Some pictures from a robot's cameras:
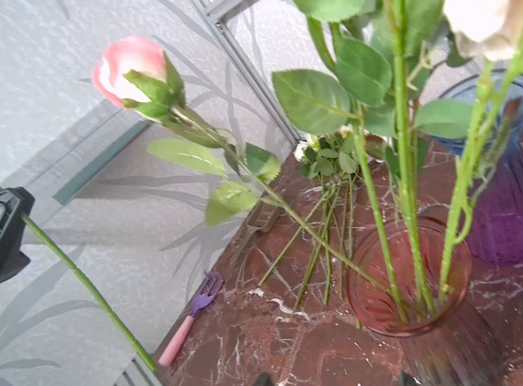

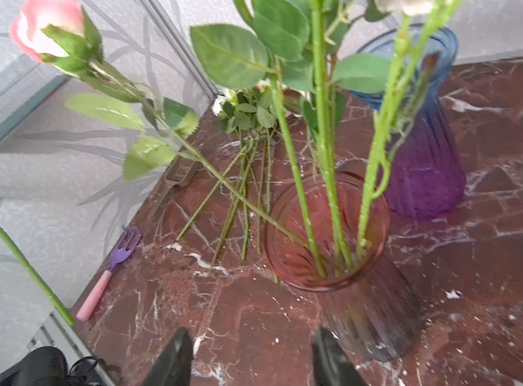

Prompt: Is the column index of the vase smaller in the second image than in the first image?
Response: yes

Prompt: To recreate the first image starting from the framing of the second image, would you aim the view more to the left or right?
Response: left

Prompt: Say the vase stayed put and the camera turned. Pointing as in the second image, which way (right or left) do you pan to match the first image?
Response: left

